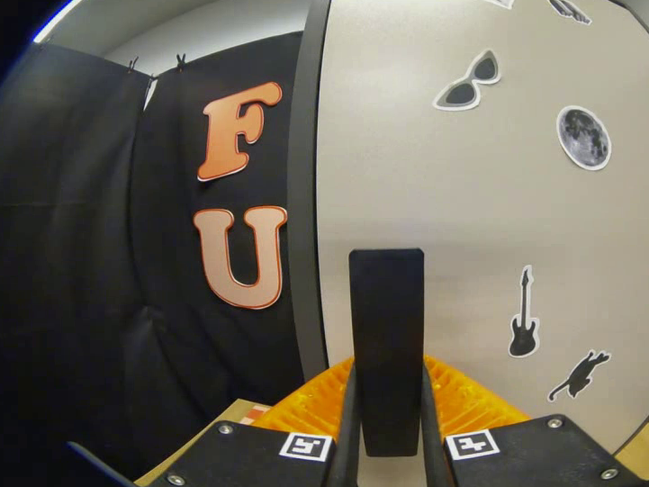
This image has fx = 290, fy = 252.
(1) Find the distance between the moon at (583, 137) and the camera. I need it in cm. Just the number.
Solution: 11.5
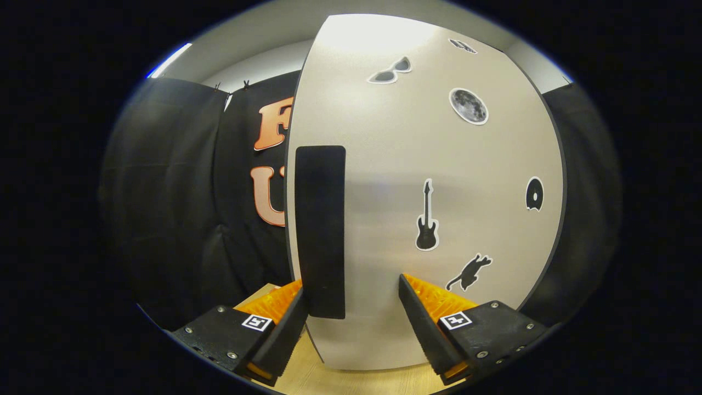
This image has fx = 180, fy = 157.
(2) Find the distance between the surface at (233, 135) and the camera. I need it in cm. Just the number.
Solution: 61.1
